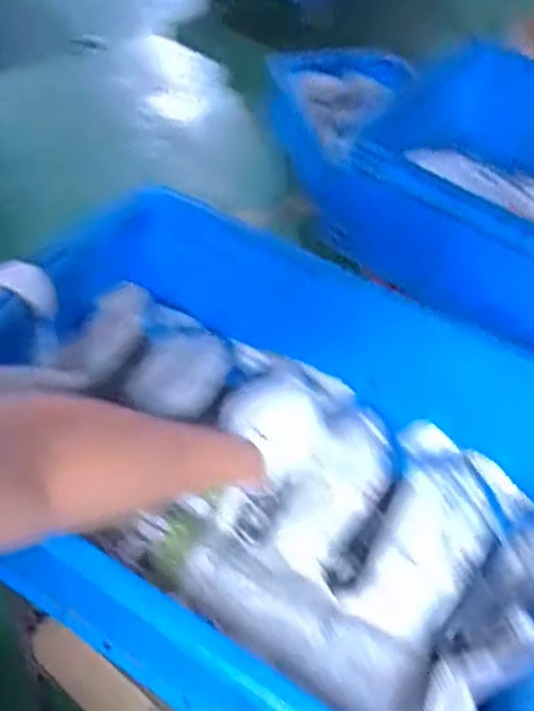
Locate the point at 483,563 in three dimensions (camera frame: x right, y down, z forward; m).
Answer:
(0.177, 0.175, 0.613)

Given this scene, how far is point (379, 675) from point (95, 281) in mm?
416

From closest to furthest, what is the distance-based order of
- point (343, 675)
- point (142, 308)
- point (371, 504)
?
1. point (343, 675)
2. point (371, 504)
3. point (142, 308)

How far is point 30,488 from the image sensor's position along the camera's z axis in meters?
0.367

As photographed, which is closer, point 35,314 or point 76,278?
point 35,314

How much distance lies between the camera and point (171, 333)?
0.714m

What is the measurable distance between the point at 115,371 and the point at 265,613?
0.268 metres

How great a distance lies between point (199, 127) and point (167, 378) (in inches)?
65.77

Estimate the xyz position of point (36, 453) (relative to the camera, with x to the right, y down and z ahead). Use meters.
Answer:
(-0.124, 0.053, 0.368)

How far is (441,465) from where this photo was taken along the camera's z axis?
666 millimetres

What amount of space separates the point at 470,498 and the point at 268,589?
8.27 inches

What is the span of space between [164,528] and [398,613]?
19.4 cm

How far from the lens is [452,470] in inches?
26.20

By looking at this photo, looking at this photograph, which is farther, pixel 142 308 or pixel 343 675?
pixel 142 308

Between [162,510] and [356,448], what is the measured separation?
0.183 m

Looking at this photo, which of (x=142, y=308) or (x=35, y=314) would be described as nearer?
(x=35, y=314)

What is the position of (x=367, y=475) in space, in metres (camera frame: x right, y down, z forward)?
(0.085, 0.108, 0.636)

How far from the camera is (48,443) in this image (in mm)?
374

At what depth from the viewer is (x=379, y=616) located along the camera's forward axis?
557 millimetres

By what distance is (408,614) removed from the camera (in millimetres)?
563

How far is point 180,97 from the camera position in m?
2.160

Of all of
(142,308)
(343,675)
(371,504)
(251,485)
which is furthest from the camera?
(142,308)

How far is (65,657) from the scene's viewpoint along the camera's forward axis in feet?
2.515
